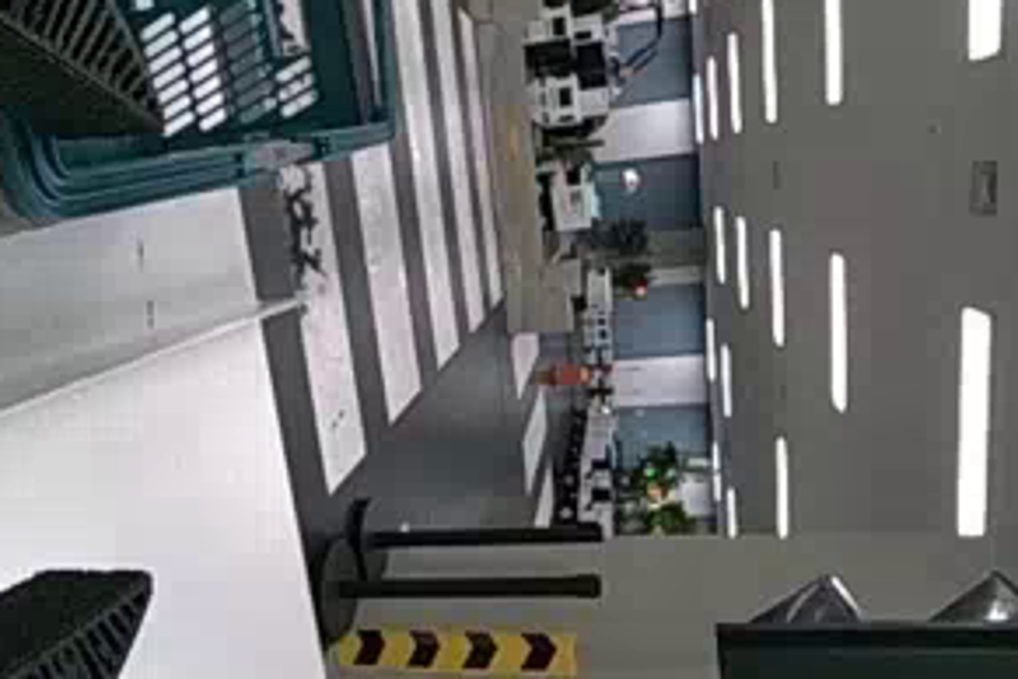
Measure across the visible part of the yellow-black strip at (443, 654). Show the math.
Physical size ≈ 78.4 cm
Endpoints: (337, 654), (575, 654)
Size in pixels = 575 - 337 = 238 px
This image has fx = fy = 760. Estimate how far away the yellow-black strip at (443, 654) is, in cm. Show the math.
Depth = focal length * physical size / size in pixels = 760 * 78.4 / 238 = 250.4 cm
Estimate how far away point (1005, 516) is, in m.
3.467
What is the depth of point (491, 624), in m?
2.548
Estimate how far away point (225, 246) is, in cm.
55.3
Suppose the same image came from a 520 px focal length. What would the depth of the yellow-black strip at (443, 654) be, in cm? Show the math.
Depth = focal length * physical size / size in pixels = 520 * 78.4 / 238 = 171.3 cm
